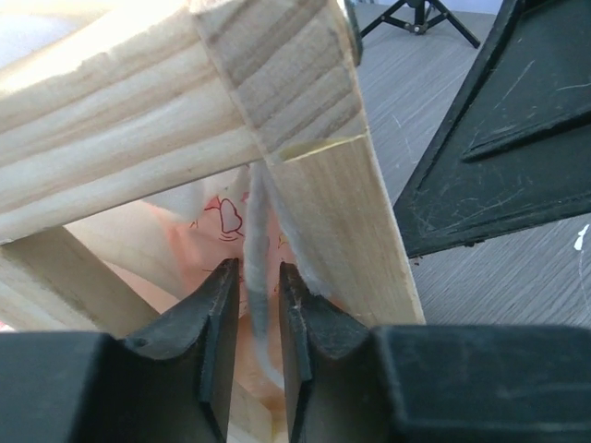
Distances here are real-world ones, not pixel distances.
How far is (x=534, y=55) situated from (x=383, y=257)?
0.237 ft

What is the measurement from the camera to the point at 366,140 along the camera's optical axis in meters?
0.064

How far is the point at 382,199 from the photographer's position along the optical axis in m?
0.074

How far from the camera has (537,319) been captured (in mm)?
295

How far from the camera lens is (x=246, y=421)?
0.162 metres

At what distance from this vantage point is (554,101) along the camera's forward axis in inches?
4.25

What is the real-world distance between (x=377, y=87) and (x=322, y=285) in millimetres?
517

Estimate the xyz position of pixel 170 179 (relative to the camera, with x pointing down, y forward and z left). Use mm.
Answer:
(-7, 66, 21)

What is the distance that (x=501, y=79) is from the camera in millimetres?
114

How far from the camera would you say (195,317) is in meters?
0.091

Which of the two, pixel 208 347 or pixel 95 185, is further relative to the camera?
pixel 208 347

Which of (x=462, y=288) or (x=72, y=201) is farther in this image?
(x=462, y=288)

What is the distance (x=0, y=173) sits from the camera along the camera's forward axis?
0.062 meters

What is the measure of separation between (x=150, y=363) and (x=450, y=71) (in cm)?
56.5

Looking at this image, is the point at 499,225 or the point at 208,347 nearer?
the point at 208,347

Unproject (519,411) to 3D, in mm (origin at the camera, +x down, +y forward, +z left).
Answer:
(15, 32, -17)

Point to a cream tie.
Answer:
(255, 231)

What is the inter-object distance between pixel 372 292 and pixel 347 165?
0.040 metres
